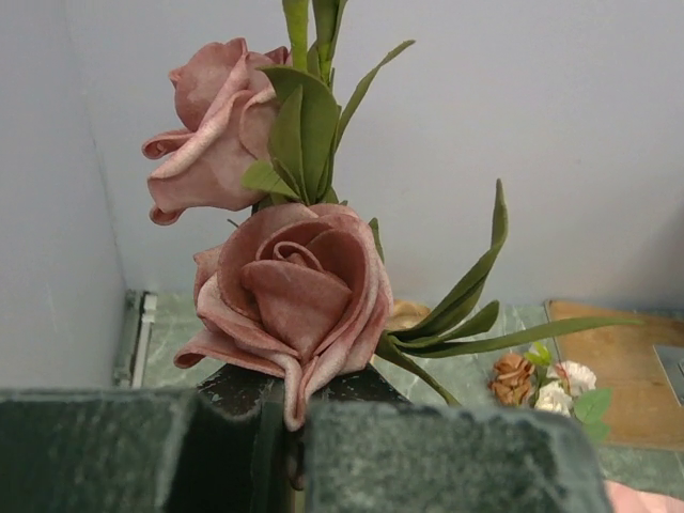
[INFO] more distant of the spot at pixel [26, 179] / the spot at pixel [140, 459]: the spot at pixel [26, 179]
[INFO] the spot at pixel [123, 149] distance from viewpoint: 0.43m
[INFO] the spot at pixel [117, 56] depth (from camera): 0.36m
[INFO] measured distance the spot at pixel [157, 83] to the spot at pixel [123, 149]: 0.08m
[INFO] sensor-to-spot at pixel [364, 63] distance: 0.39m
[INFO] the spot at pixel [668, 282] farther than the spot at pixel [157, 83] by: 0.36m
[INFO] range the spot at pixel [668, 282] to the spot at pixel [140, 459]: 0.89m
